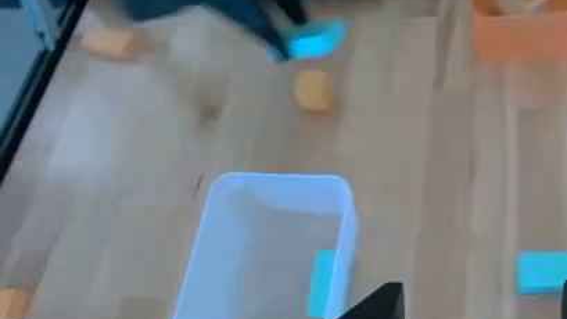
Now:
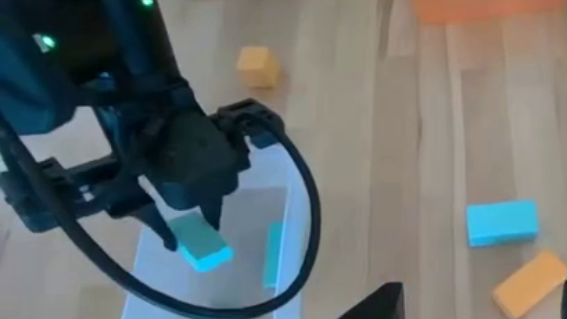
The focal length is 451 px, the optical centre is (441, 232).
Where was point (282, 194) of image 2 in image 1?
[336, 221]
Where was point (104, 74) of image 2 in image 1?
moved
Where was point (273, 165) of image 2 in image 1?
[328, 191]
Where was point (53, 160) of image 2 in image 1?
moved
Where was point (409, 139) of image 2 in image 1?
[461, 176]
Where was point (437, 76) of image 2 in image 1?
[493, 114]
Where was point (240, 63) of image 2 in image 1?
[298, 86]
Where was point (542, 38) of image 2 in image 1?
out of view
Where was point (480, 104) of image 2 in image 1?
[535, 146]
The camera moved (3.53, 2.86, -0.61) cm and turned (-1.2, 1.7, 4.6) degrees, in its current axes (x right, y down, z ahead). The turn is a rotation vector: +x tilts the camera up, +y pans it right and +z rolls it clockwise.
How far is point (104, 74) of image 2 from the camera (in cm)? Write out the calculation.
Same point in image 1: it moved, so can't triangulate
Depth: about 24.6 cm
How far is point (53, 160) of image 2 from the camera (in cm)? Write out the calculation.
Same point in image 1: it moved, so can't triangulate
Depth: about 28.8 cm
